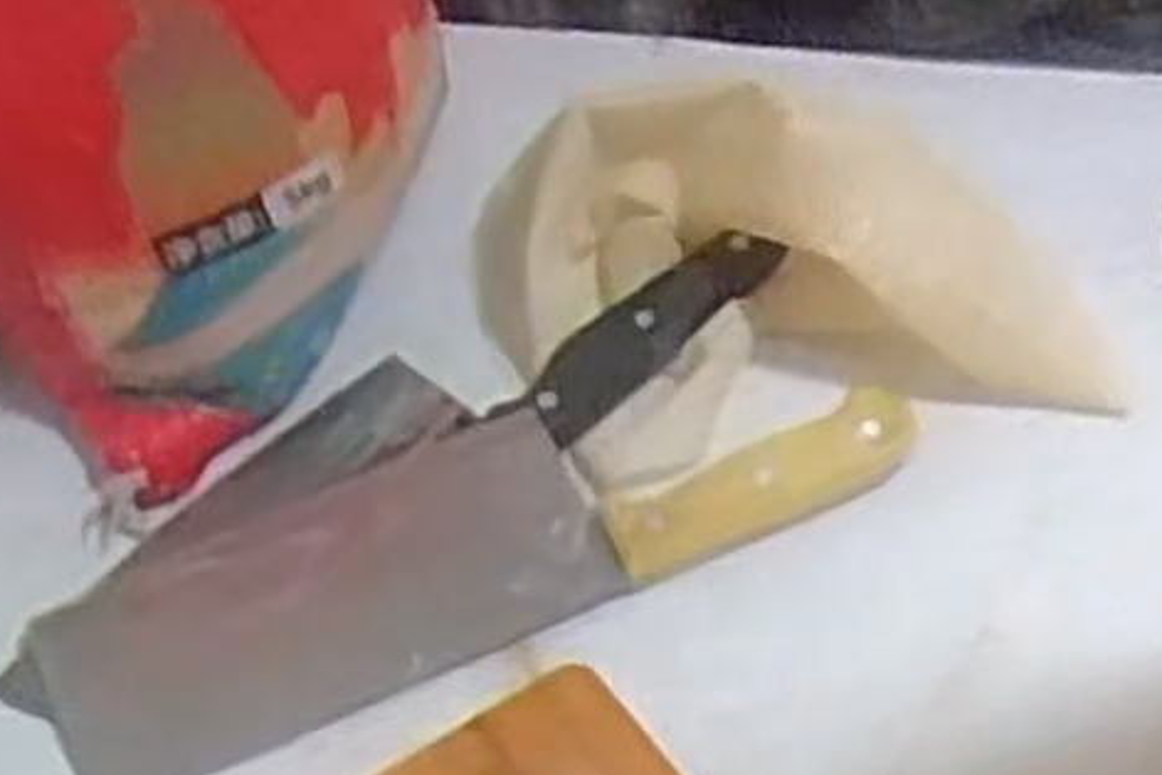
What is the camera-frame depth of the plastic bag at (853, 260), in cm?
66.8
